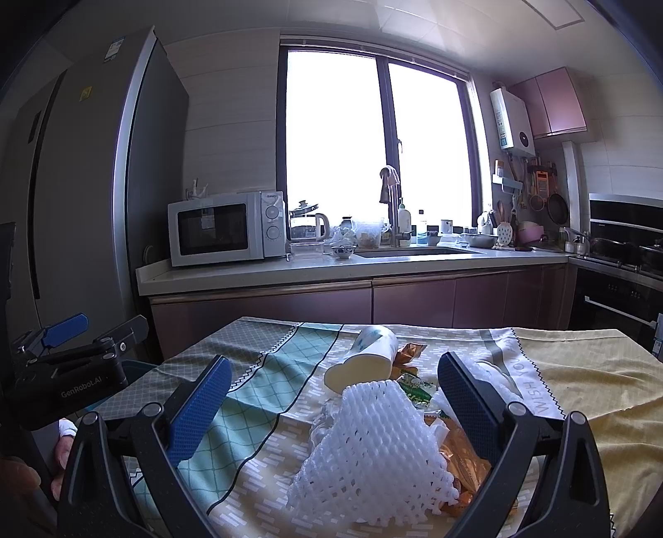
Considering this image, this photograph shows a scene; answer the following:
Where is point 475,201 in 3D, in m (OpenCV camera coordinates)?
(1.068, -0.644, 1.626)

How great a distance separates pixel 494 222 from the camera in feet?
4.883

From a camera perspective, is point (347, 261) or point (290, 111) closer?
point (347, 261)

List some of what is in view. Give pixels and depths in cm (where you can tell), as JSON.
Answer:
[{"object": "green packet", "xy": [419, 389], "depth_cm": 26.4}, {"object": "tabletop", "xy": [580, 373]}, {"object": "foam net", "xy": [369, 447]}, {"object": "orange wrapper", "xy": [464, 459]}]

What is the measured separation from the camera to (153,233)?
774mm

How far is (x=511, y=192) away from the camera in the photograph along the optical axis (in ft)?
4.736

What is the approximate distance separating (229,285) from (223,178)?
73.4 centimetres

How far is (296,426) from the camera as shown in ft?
0.791

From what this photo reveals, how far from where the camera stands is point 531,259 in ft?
3.224

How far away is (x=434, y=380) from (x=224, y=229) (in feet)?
2.711

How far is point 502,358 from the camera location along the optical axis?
0.334 m

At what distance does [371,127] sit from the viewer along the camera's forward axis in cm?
134.8

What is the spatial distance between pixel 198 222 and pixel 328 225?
23.56 inches

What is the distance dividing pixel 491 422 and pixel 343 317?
74.0 cm

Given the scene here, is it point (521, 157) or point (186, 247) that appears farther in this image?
point (521, 157)

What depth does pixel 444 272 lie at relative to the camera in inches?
33.75

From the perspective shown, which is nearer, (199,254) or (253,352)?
(253,352)

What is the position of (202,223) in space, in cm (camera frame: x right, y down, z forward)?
(-47.9, -23.5, 82.9)
